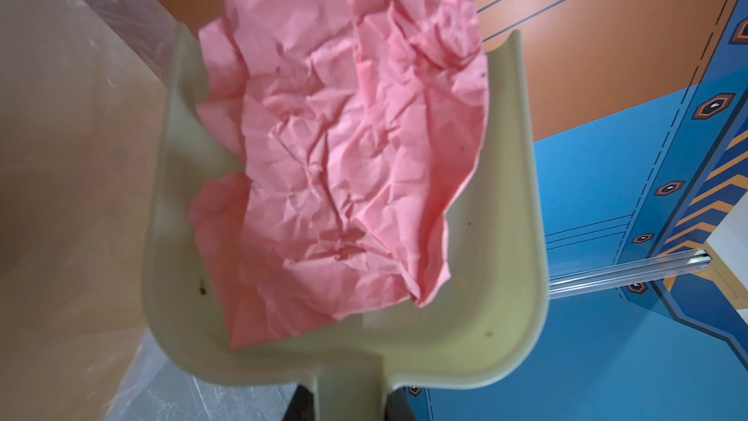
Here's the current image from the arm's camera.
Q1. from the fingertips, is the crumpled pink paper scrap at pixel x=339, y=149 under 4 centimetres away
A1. No

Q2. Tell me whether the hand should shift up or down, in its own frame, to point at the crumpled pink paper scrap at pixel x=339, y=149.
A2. Up

